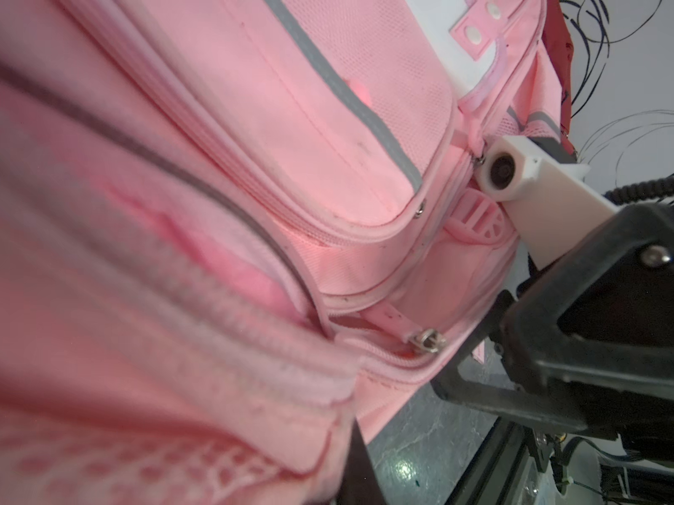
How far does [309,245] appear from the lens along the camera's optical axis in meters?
0.105

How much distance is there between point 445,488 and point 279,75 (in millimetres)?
244

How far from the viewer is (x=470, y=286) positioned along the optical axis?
140mm

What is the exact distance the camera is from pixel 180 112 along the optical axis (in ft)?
0.227

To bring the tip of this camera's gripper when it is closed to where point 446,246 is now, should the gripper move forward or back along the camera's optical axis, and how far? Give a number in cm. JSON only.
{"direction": "forward", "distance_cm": 5.9}

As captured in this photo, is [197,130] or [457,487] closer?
[197,130]

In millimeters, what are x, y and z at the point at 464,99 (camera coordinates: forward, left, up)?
(166, -74, 83)

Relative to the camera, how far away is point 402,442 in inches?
6.69

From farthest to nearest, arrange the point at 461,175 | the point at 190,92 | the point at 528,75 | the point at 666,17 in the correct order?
the point at 666,17 > the point at 528,75 > the point at 461,175 > the point at 190,92

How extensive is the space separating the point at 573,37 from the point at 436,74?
67.0 cm

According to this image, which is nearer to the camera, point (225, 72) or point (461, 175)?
point (225, 72)

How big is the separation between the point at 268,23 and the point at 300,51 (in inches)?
0.47

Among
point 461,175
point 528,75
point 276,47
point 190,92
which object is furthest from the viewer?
point 528,75

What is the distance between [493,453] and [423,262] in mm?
213

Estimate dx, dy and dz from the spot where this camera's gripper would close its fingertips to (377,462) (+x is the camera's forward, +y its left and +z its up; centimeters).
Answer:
(5.7, -2.4, -5.5)

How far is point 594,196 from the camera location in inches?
4.86

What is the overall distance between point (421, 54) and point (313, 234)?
0.356 feet

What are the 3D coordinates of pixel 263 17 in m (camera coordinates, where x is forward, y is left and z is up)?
(0.086, 0.023, 0.067)

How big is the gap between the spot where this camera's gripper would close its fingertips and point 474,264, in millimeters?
98

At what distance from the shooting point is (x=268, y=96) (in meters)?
0.088

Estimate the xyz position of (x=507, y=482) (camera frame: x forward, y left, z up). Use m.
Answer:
(0.258, -0.155, -0.197)

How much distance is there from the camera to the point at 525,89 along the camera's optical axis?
0.651 ft

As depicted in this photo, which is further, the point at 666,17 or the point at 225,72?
the point at 666,17

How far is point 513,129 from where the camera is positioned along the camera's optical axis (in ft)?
0.610

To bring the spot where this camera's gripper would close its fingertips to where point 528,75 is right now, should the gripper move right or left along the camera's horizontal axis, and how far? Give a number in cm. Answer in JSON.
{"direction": "right", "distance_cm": 13.6}

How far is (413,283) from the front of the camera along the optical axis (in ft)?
0.487

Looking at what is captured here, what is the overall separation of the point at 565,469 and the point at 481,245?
0.424m
